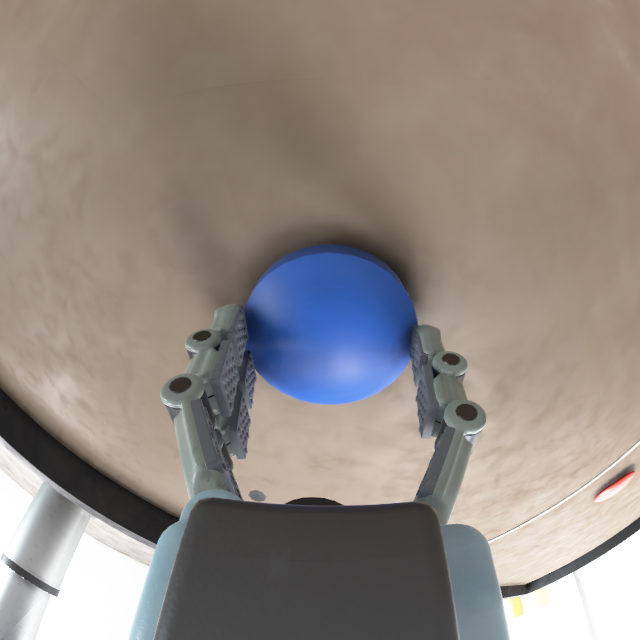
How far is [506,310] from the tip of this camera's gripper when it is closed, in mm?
107

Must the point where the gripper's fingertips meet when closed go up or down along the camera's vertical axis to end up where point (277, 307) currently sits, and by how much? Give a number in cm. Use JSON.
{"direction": "up", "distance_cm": 1.9}

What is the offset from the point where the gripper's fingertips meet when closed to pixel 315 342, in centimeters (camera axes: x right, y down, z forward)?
(-0.7, -0.4, -1.5)

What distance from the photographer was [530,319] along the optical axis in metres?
0.160

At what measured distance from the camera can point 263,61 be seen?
10.3cm

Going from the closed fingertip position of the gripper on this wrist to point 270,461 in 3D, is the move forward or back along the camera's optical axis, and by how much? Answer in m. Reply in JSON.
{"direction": "forward", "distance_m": 0.085}

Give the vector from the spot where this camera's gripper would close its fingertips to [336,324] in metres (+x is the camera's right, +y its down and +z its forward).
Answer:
(0.002, -0.012, -0.017)

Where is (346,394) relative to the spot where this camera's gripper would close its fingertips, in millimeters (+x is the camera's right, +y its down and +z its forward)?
(8, 23, 3)

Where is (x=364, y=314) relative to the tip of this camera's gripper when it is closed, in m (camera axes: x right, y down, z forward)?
(0.014, -0.016, -0.017)

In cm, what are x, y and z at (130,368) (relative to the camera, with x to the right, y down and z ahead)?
(-13.6, 3.5, 19.0)

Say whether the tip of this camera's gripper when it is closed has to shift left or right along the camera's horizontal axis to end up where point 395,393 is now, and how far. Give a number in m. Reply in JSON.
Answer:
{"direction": "right", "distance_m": 0.044}

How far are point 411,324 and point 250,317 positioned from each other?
77mm

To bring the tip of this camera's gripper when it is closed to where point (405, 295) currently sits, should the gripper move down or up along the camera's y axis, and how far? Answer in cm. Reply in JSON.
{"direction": "up", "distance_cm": 2.5}

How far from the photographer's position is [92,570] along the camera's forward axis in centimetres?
276.0

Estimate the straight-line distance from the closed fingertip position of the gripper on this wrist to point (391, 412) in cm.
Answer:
8.4

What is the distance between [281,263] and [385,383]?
80 millimetres

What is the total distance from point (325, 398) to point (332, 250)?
0.236ft

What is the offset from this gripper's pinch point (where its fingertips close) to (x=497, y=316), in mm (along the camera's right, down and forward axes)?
(99, -16, 15)

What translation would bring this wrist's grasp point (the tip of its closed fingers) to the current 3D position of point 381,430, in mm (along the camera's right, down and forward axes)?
(39, 65, 62)

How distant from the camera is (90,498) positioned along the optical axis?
0.807 feet
